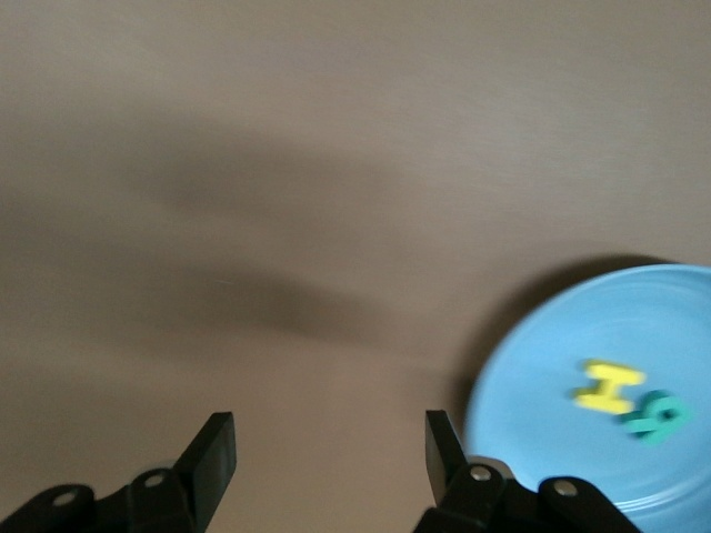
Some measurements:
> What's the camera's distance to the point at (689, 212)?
Roughly 23.8 cm.
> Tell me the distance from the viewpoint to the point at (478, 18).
It's roughly 21.5 cm from the lens.
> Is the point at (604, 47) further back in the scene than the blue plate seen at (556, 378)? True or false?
false
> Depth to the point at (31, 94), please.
Depth: 23.0 cm.
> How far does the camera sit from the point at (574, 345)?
25.4 cm from the camera.
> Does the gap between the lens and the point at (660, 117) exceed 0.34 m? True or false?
false
